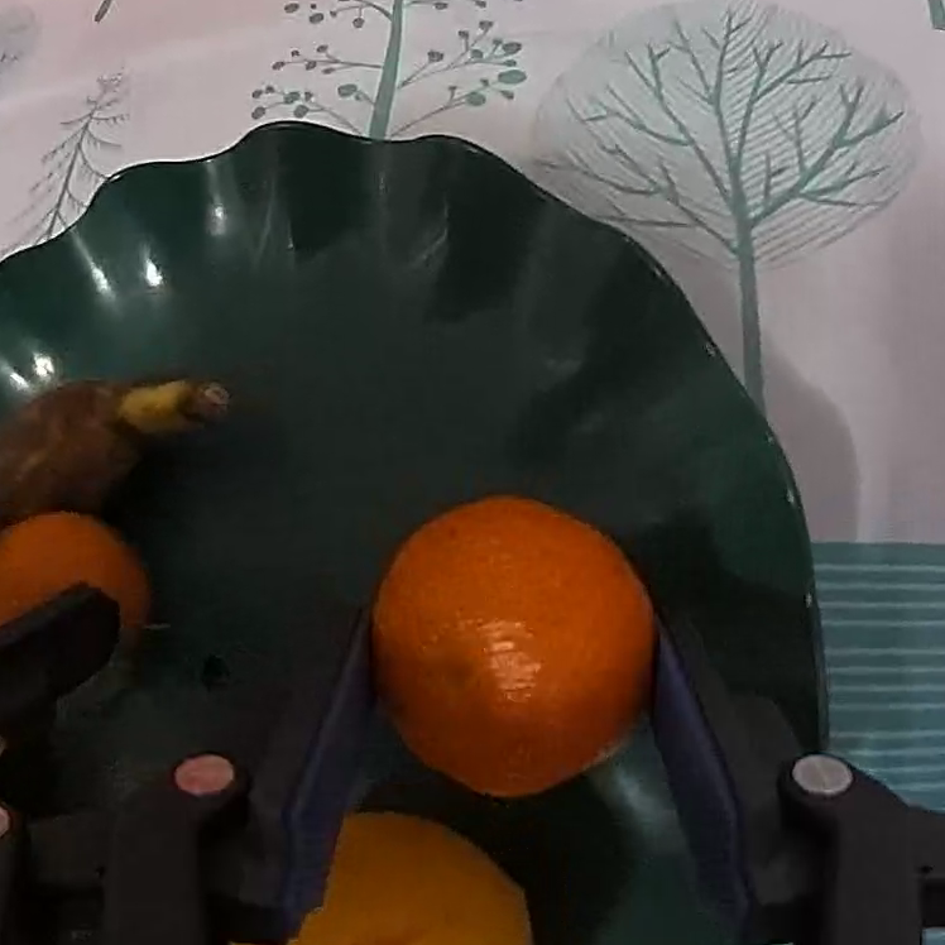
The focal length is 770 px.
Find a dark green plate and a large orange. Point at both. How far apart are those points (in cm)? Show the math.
Dark green plate: pixel (417, 329), depth ≈ 16.1 cm
Large orange: pixel (508, 614), depth ≈ 10.5 cm
Difference across the image ≈ 5.0 cm
Depth difference = 16.1 − 10.5 = 5.6 cm
Straight-line distance = √(difference across the image² + depth difference²) = √(5.0² + 5.6²) = 7.5 cm
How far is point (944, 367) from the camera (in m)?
0.150
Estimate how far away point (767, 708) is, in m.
0.093
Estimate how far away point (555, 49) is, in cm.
19.3
